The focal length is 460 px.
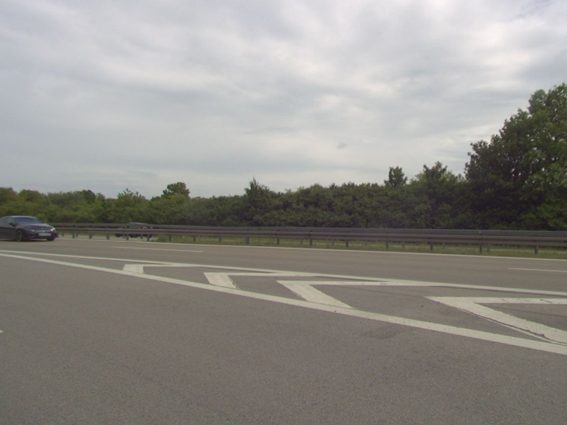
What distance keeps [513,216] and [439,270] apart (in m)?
26.0

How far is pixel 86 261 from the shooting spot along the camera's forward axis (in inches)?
638

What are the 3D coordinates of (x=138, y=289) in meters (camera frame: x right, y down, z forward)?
(-2.88, 1.50, 9.72)

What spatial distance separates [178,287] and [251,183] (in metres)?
40.6

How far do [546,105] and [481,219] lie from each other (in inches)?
397

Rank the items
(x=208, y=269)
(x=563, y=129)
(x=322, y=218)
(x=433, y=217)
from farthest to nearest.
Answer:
(x=322, y=218), (x=433, y=217), (x=563, y=129), (x=208, y=269)

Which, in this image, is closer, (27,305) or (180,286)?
(27,305)

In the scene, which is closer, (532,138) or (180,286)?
(180,286)

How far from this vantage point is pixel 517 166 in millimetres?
35042

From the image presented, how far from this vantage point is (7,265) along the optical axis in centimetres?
1550

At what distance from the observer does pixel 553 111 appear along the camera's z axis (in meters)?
34.3

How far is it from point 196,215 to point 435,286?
1832 inches

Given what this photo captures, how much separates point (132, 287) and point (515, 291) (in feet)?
25.0

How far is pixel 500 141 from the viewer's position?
35542 millimetres

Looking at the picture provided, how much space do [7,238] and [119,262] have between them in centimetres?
1906

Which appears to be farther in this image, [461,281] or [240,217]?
[240,217]

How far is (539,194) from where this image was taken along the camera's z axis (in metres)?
33.4

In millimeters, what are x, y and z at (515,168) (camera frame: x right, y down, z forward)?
(17734, -3282, 33624)

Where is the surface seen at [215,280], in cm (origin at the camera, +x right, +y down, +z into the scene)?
(-151, 149, 1072)

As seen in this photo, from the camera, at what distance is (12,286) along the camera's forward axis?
1060cm

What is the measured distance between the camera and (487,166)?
35.3 metres

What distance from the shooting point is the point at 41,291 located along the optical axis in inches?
384

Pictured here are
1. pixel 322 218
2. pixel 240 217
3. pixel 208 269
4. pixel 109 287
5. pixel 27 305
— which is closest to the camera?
pixel 27 305
